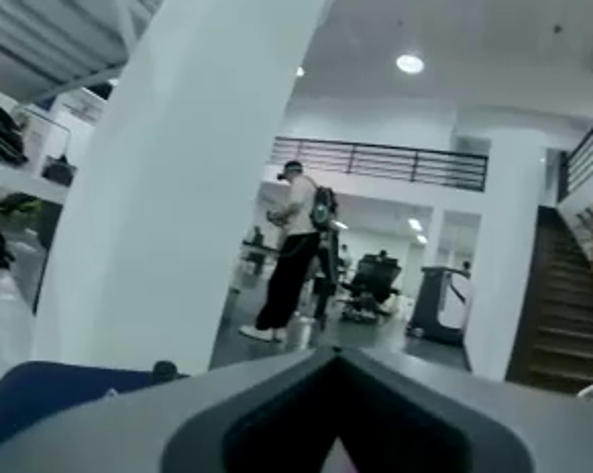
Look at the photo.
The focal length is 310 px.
How far does the spot at (349, 70) lie from the point of view of this shot?
(1) 41.0 ft (2) 19.5 ft
Answer: (2)
Check whether the spot at (394, 266) lies at a greater depth than the spot at (512, 349).
(1) No (2) Yes
Answer: (2)
Can you see whether the spot at (174, 58) or the spot at (575, 255) is farther from the camera?
(1) the spot at (174, 58) (2) the spot at (575, 255)
Answer: (2)
Estimate the true distance between the spot at (512, 349) and the spot at (349, 70).
(1) 75.7 ft (2) 20.1 ft (3) 48.6 ft (4) 31.2 ft
Answer: (2)
